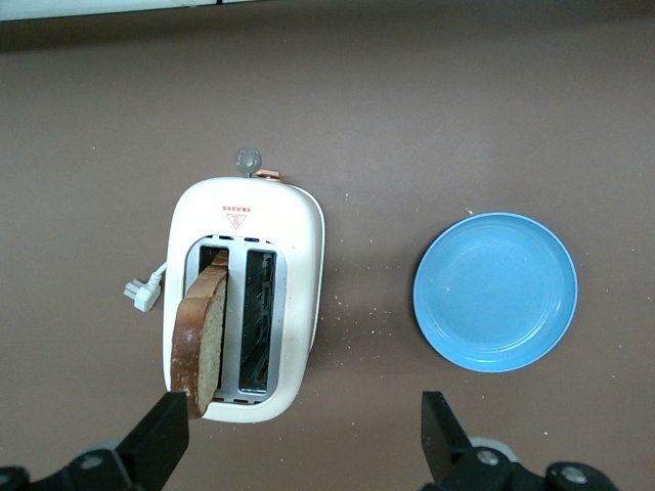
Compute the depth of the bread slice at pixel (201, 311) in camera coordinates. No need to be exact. Estimated at 28 cm.
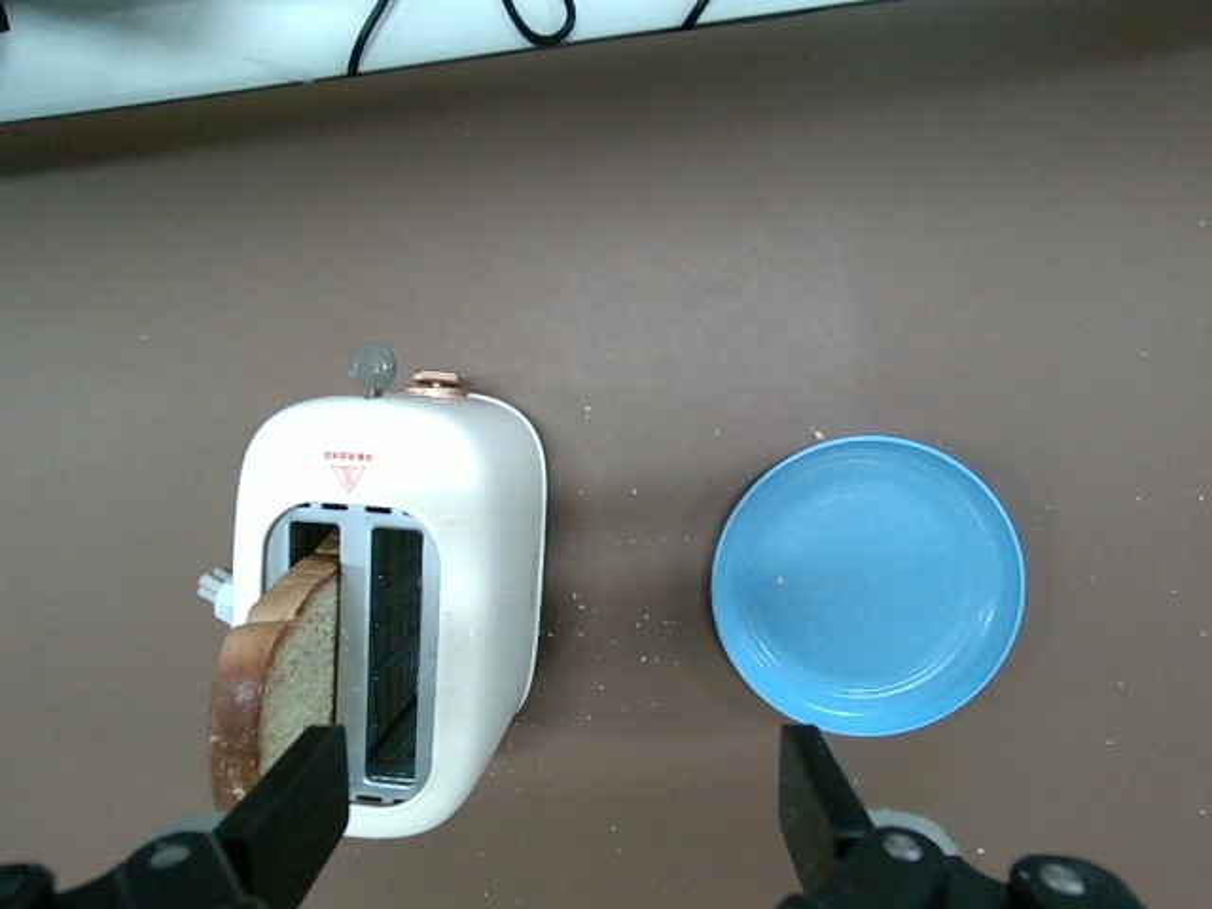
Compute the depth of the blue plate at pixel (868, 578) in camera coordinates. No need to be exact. Estimated at 49 cm.
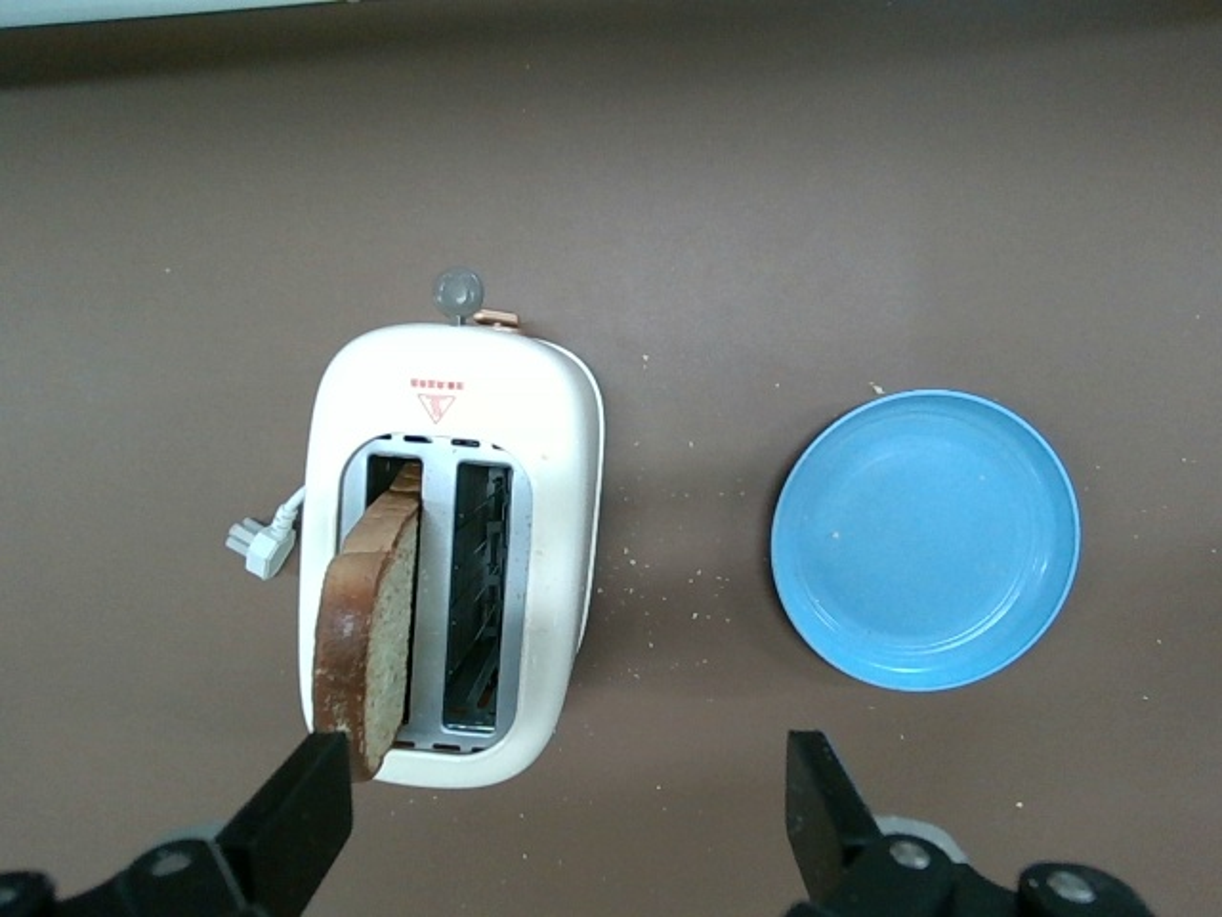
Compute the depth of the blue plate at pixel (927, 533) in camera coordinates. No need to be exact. Estimated at 49 cm.
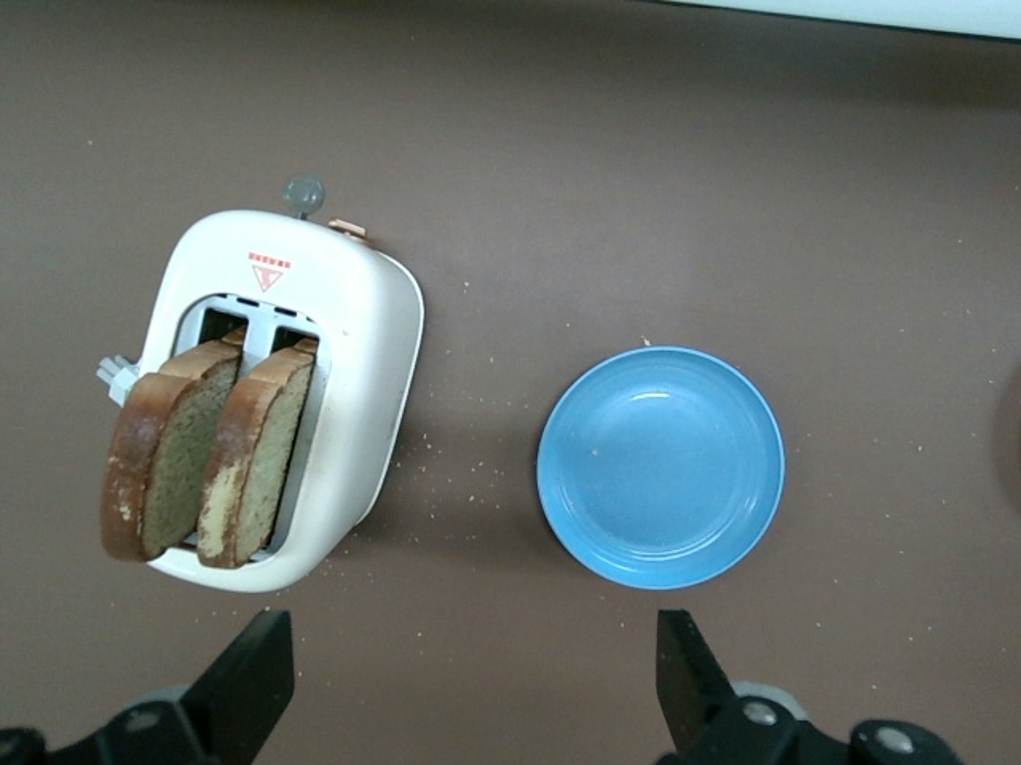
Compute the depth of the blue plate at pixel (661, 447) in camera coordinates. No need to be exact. Estimated at 51 cm.
